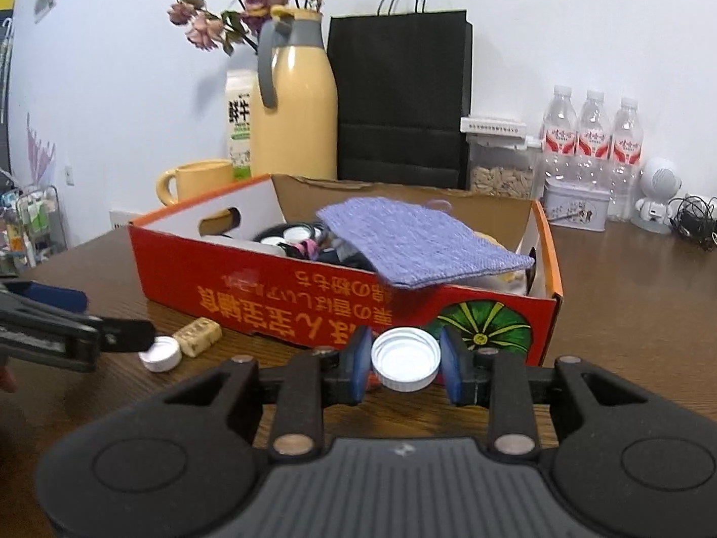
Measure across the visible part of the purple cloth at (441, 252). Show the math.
True span ≈ 12.4 cm
Edges: (330, 230), (519, 269)
Span in pixels = √((519 − 330)² + (269 − 230)²) = 193 px
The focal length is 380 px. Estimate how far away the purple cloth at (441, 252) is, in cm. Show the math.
Distance = focal length × true span / span in pixels = 380 × 12.4 / 193 = 24.4 cm
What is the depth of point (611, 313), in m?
0.304
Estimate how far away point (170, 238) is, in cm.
23.6
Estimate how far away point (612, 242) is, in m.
0.495
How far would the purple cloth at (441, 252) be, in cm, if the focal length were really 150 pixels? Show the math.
Distance = focal length × true span / span in pixels = 150 × 12.4 / 193 = 9.6 cm
